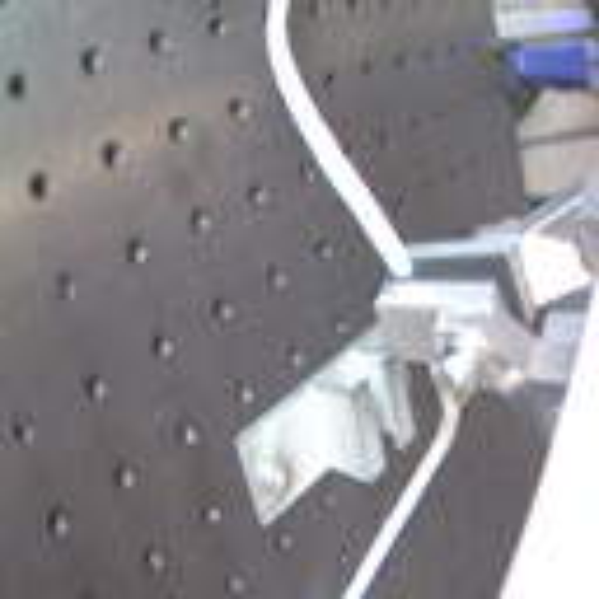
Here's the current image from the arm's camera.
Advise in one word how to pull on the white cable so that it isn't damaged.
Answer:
Gently
Estimate depth: pixel (437,203). A rough figure will do.
Answer:
about 25 centimeters
Would you say the metal fixture at (329,432) sits under 28 centimeters away from the camera? Answer yes or no.
Answer:
yes
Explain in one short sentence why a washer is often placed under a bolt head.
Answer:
It spreads the clamping load over a larger area.
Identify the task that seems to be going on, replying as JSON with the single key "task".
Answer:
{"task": "handling or routing a cable"}
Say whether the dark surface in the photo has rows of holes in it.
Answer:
Yes, it does.
What is the distance between the camera and pixel (142,339)? A rough figure will do.
Answer:
about 16 centimeters
